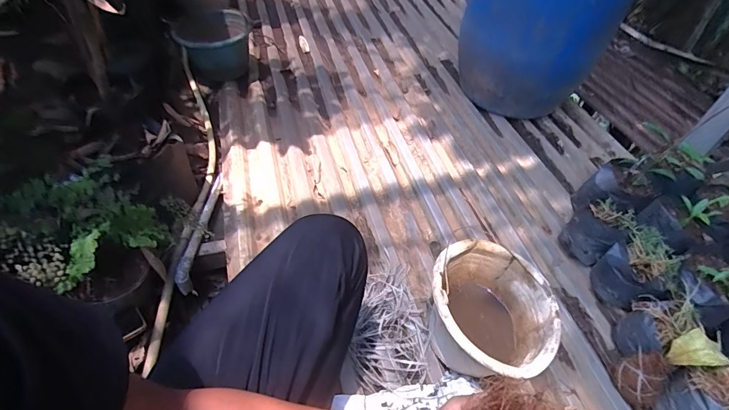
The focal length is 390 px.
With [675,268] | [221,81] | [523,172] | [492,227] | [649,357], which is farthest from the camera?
[221,81]

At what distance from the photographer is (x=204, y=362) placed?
0.446 m

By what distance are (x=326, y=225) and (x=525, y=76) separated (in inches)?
37.24

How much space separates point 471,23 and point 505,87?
229 mm

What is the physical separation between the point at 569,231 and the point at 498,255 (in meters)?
0.288

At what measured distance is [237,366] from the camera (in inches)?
17.34

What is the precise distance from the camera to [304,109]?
4.168ft

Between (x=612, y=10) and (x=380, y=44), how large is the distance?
82.0cm

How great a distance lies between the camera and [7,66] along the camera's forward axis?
1.301 metres

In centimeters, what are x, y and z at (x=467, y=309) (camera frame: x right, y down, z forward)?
(21.8, 22.3, 83.3)

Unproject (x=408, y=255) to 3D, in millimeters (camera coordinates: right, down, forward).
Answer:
(107, 121, 944)

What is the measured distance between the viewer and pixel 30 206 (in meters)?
0.742

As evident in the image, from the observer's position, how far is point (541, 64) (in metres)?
1.135

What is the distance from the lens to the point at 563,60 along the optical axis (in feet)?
3.687

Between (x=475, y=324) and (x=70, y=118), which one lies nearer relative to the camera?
(x=475, y=324)

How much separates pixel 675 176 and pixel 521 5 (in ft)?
1.970

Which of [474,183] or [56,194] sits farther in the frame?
[474,183]

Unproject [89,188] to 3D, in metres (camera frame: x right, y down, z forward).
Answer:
(-0.548, -0.032, 0.780)

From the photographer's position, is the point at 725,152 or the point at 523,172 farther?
the point at 725,152

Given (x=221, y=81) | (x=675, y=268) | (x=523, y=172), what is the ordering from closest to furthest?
(x=675, y=268) → (x=523, y=172) → (x=221, y=81)

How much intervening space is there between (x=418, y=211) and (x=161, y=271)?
0.614 m

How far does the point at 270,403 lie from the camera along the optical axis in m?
0.412

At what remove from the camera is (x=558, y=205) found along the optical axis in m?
1.115
